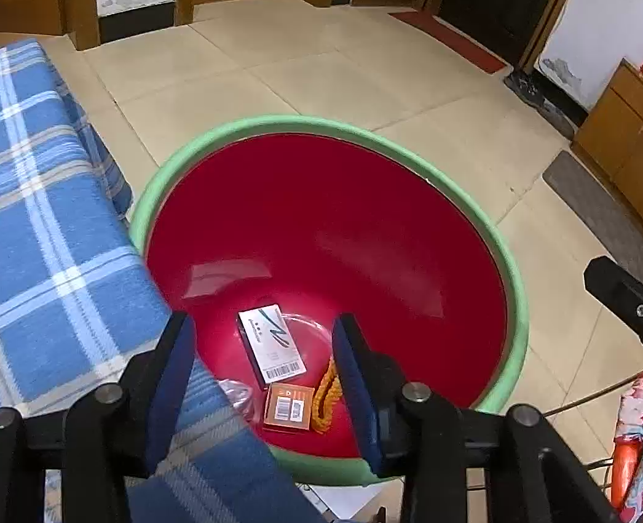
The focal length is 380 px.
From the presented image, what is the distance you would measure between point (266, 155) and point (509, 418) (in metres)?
0.242

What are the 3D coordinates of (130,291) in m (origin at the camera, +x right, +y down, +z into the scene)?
(-0.081, 0.014, 0.147)

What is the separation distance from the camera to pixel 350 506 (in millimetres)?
349

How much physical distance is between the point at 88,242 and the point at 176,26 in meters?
1.651

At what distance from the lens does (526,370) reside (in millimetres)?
861

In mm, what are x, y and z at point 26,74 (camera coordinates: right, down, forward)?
(-225, -142, 198)

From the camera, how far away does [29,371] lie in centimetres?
11.5

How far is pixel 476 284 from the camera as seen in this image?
0.849ft

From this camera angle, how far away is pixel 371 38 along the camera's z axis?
170.0cm

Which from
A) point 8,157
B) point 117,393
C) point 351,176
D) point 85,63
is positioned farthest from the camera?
point 85,63

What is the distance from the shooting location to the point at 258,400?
37.0cm

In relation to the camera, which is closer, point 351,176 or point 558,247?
point 351,176

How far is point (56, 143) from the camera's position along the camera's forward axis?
17.4cm

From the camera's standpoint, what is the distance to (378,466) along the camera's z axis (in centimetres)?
7.0

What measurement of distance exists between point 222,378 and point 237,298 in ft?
0.300

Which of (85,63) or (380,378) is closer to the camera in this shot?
(380,378)

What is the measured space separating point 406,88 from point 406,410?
1617 mm

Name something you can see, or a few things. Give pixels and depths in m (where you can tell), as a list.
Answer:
- yellow foam net (327,393)
- red basin (396,248): 0.333 m
- white card (272,342): 0.412 m
- orange packet (289,407): 0.341 m
